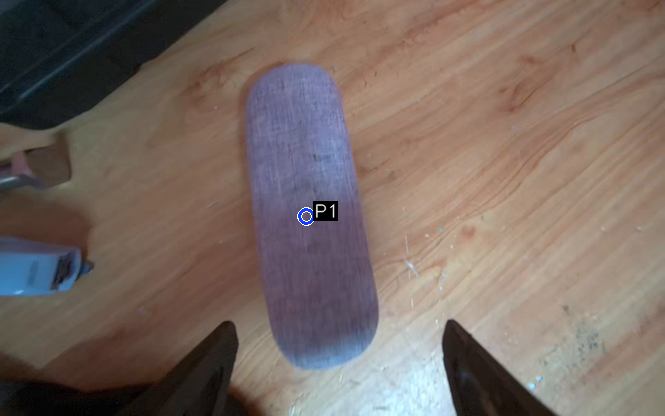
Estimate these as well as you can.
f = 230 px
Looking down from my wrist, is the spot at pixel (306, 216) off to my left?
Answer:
yes
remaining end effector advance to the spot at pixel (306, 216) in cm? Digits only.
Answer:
6.2
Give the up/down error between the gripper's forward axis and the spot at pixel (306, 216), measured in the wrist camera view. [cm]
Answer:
up by 1.7
